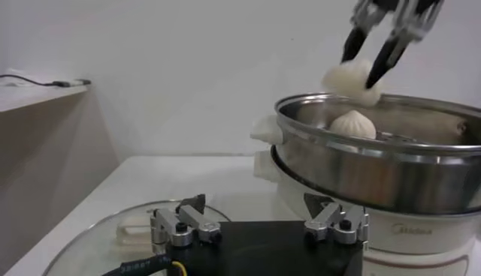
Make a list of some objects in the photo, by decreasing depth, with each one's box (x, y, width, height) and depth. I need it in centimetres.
white electric cooker: [254, 151, 227, 125]; 26.0 cm
stainless steel steamer pot: [272, 93, 209, 122]; 21.9 cm

